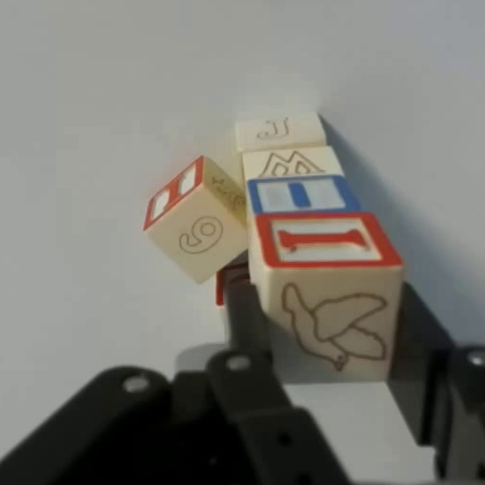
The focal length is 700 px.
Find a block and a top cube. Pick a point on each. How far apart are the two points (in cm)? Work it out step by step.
Block: pixel (195, 230), depth: about 24.9 cm
Top cube: pixel (284, 132), depth: about 24.1 cm
Offset in the image plane: about 4.5 cm
Depth offset = 24.9 - 24.1 = 0.8 cm
Total distance = sqrt(offset in the image plane^2 + depth offset^2) = sqrt(4.5^2 + 0.8^2) = 4.6 cm
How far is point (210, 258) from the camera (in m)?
0.255
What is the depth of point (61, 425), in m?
0.108
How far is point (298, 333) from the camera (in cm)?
15.7
